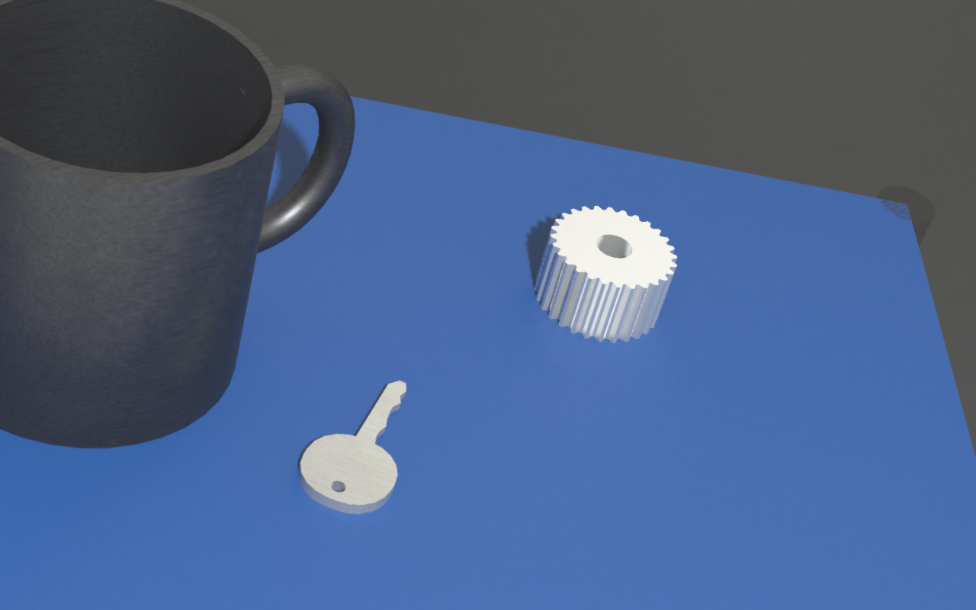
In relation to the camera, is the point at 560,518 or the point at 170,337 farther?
the point at 560,518

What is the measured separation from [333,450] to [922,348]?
0.20m

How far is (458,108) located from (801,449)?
80.1 cm

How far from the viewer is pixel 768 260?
61.0 cm

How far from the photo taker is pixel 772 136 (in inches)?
42.34

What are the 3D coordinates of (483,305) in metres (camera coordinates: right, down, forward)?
(-0.001, 0.000, 0.560)

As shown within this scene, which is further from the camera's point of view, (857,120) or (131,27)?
(857,120)

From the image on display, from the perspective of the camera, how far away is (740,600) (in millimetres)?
491

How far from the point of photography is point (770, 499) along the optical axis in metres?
0.52

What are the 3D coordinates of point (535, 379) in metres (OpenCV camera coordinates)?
(0.013, 0.021, 0.540)

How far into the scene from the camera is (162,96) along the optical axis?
0.51 m

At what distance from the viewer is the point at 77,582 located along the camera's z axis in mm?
448

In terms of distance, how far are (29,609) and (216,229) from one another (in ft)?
0.32

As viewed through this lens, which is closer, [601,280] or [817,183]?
[601,280]

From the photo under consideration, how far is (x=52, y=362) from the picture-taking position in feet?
1.52

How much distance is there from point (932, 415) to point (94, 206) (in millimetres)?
263

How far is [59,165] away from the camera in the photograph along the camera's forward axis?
429 mm
